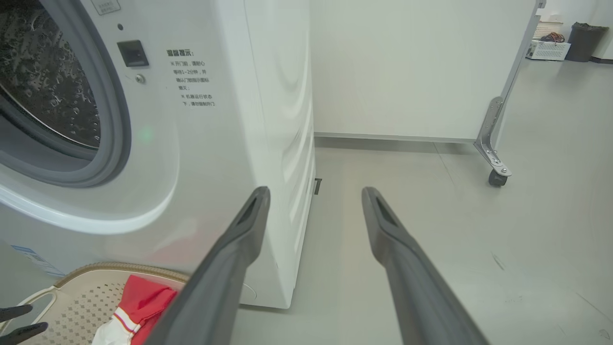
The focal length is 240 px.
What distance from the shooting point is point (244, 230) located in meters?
0.082

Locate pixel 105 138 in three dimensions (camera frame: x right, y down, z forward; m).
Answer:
(-0.222, -0.059, 0.255)

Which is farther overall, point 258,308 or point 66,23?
point 258,308

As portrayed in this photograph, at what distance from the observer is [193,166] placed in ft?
0.809

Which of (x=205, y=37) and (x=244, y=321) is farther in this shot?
(x=244, y=321)

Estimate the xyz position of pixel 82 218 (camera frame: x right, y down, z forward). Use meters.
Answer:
(-0.350, 0.042, 0.360)

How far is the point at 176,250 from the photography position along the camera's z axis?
1.177ft

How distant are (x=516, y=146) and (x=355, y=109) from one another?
677 millimetres

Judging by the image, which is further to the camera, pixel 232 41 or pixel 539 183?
pixel 539 183

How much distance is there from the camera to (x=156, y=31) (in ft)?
0.559

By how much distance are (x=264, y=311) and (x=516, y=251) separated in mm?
604

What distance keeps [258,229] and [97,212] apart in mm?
397

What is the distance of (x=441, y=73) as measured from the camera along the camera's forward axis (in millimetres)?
697

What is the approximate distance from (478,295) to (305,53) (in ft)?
2.072

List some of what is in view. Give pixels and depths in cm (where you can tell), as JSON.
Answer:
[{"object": "steel drum", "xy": [43, 72], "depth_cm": 44.4}, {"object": "caster wheel", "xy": [495, 178], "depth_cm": 70.1}, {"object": "washing machine", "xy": [215, 144], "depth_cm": 22.6}, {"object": "dark bin", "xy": [582, 40]}]

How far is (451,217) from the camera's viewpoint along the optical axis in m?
0.639

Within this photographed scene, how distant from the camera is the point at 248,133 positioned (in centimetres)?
22.4

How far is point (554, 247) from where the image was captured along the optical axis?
542 mm
